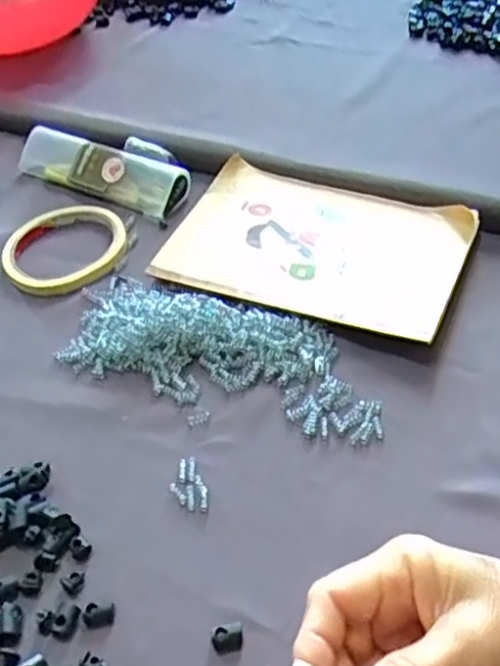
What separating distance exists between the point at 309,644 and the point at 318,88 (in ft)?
1.779

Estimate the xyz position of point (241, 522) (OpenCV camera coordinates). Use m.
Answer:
(-0.005, 0.102, 0.369)

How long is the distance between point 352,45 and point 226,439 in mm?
507

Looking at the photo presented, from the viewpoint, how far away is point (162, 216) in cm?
56.8

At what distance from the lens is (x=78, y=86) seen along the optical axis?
2.324ft

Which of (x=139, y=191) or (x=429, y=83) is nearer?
(x=139, y=191)

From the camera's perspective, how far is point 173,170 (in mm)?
575

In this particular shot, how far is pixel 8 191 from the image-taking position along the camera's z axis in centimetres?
61.1

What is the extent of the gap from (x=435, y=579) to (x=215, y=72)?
57.7 cm

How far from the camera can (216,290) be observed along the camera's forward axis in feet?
1.594

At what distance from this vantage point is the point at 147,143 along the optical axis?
2.006 feet

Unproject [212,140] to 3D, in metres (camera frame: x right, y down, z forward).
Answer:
(-0.032, -0.166, 0.610)

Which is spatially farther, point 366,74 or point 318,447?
point 366,74

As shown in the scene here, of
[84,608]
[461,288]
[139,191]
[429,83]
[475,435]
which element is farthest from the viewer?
[429,83]

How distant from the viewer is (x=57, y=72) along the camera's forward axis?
0.738 meters

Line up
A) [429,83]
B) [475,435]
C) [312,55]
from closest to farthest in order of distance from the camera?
[475,435] < [429,83] < [312,55]

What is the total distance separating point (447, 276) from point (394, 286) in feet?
0.129

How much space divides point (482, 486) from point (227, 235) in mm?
267

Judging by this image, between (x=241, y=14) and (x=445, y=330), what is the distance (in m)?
0.539

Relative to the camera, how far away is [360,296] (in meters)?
0.470

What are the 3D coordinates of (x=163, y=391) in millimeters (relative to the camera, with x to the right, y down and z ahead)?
(-53, 36, 433)

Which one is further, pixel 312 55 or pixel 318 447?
pixel 312 55

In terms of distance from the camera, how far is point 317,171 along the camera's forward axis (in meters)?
0.572
